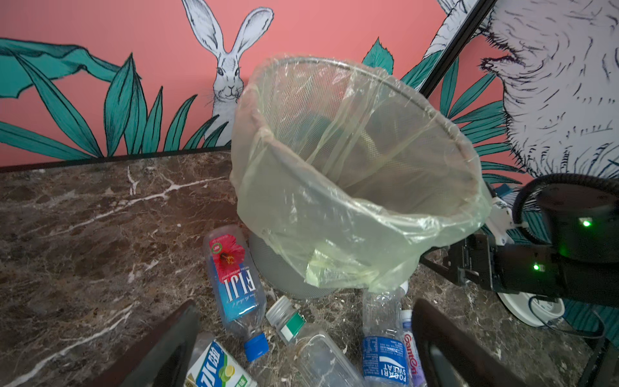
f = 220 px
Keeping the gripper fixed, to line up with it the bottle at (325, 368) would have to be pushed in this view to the left.
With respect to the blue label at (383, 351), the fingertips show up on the left side of the frame.
